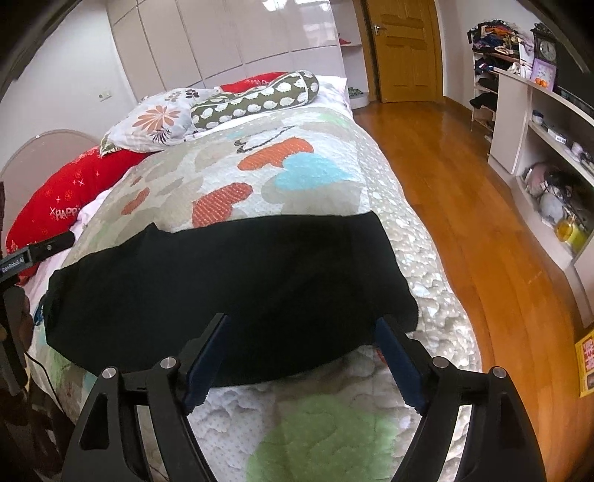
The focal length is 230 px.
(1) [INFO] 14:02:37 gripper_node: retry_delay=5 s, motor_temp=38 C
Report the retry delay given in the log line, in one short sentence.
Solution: The retry delay is 5 s.
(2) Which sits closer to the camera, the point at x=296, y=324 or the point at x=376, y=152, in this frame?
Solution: the point at x=296, y=324
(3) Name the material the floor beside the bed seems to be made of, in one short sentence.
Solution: The floor seems to be made of wood.
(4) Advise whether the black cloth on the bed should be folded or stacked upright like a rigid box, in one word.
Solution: Folded
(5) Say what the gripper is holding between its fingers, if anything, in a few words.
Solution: Nothing, the gripper looks empty.
